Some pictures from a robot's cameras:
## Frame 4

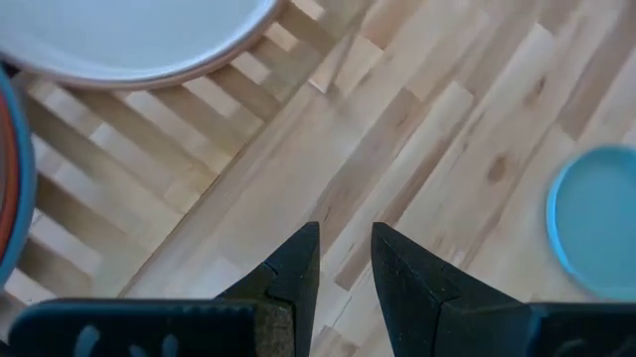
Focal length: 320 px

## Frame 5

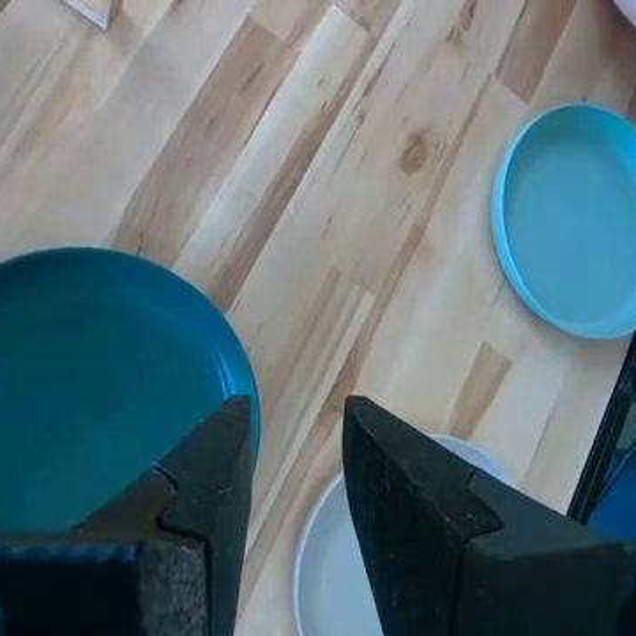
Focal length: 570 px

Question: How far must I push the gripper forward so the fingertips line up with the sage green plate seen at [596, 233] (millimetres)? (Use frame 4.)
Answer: 255mm

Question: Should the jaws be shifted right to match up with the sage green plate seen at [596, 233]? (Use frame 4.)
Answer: yes

